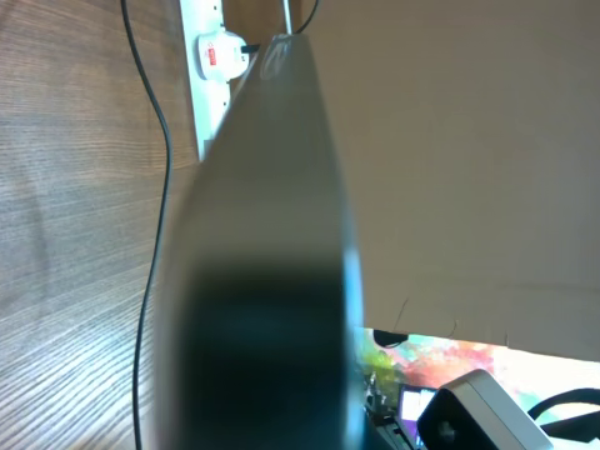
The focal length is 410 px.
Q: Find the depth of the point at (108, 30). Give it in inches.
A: about 13.8 inches
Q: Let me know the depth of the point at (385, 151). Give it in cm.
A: about 77.0 centimeters
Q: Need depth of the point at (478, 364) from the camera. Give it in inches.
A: about 85.9 inches
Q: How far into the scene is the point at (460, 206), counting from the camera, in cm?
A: about 75.6 centimeters
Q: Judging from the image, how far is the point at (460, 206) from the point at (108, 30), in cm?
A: about 63.4 centimeters
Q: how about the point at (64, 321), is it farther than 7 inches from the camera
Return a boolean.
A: true
